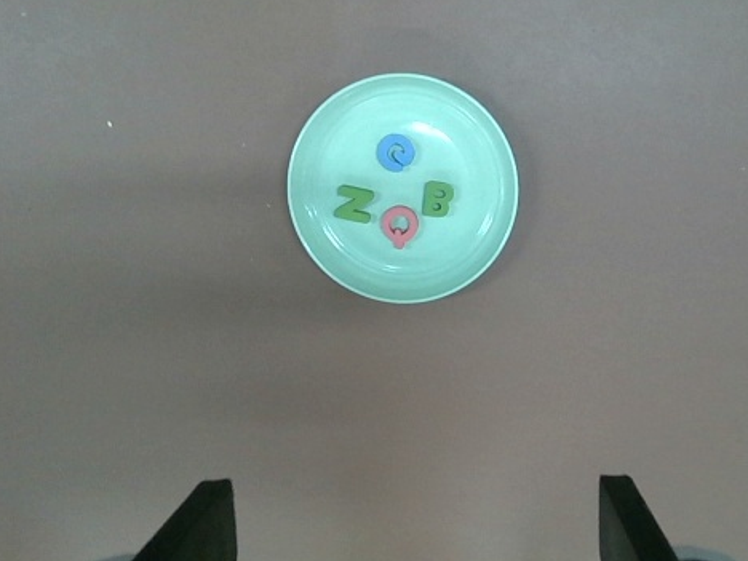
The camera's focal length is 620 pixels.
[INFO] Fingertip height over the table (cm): 41
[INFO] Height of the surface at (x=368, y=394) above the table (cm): 0
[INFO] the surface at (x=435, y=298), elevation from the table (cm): 2
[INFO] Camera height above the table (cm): 55
